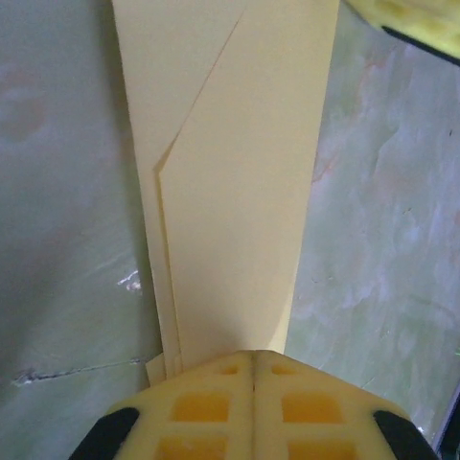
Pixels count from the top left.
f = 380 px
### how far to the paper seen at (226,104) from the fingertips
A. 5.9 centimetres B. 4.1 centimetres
A.

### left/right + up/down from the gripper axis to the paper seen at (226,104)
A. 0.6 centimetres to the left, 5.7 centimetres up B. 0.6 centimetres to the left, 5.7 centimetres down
A.

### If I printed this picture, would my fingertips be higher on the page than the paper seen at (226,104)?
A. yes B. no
B.

